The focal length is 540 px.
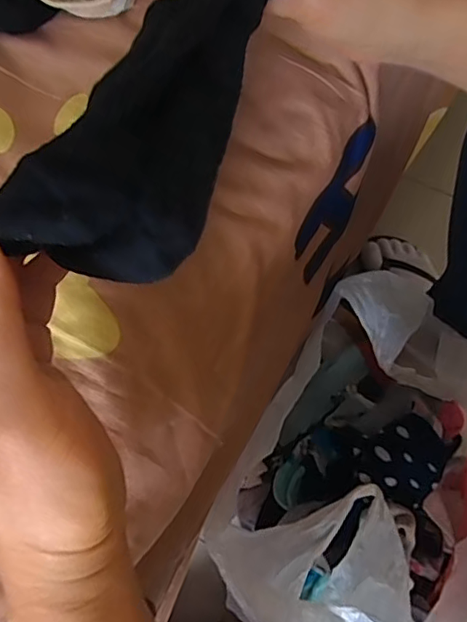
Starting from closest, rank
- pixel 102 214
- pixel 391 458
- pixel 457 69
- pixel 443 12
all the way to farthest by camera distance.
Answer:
1. pixel 102 214
2. pixel 443 12
3. pixel 457 69
4. pixel 391 458

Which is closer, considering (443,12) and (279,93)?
(443,12)

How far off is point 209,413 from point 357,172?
19.4 cm

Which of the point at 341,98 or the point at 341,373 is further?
the point at 341,373

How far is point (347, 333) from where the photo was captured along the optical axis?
2.224 feet

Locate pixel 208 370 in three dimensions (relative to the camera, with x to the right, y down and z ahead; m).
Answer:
(-0.014, 0.032, 0.302)

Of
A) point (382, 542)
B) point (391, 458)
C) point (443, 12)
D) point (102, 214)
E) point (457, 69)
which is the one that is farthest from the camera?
point (391, 458)

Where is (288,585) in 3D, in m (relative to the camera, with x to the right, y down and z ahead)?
(0.047, 0.228, 0.485)

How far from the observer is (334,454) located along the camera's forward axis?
0.606m

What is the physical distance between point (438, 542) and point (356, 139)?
17.12 inches

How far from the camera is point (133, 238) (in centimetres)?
18.2

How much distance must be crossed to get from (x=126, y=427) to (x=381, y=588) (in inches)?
12.26

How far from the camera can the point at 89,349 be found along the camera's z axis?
26.7cm

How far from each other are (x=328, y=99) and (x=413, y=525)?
1.371 feet

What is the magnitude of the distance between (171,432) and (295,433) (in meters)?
0.351

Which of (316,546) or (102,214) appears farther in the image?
(316,546)

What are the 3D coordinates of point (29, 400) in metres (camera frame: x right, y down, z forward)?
(-0.059, 0.025, 0.162)

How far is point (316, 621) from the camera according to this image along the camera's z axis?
0.473m

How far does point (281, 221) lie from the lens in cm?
31.5

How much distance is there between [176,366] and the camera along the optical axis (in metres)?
0.284

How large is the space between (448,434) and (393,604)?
23.0 centimetres

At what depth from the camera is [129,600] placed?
19.9 centimetres

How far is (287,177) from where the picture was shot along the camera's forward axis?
0.310m
